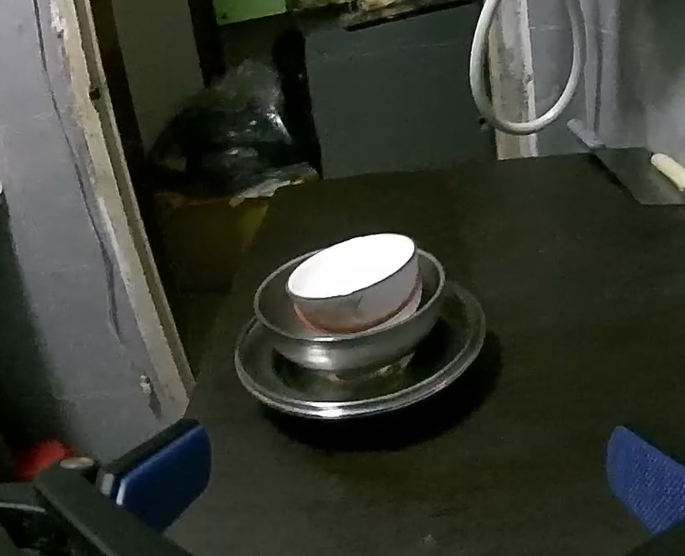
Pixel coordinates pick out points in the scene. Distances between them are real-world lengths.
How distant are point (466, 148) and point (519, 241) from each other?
0.868m

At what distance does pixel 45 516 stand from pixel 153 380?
122.8cm

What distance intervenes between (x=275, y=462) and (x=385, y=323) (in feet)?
0.350

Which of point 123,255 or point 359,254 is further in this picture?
point 123,255

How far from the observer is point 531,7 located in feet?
2.900

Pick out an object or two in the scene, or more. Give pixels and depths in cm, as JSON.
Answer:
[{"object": "white hose", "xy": [478, 48], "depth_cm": 80.3}, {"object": "white bowl", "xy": [356, 277], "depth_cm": 38.3}, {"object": "metal plate", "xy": [459, 335], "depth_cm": 39.5}, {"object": "cleaver", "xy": [652, 181], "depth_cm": 62.2}]

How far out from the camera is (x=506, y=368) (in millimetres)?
399

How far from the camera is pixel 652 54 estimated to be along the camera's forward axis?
65.2 centimetres

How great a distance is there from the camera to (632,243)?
0.519 m

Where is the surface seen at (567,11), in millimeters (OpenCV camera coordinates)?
(340, -416, 863)

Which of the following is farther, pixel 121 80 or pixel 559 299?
pixel 121 80

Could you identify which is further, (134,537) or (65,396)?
(65,396)

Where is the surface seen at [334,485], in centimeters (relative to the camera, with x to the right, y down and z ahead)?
(-0.6, 11.4, 33.3)

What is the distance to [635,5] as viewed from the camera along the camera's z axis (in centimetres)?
66.5

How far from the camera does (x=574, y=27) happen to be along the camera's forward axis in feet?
2.745

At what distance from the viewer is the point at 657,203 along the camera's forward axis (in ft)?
1.901

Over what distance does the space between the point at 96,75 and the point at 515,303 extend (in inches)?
33.82

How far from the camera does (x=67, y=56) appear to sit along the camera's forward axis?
946mm
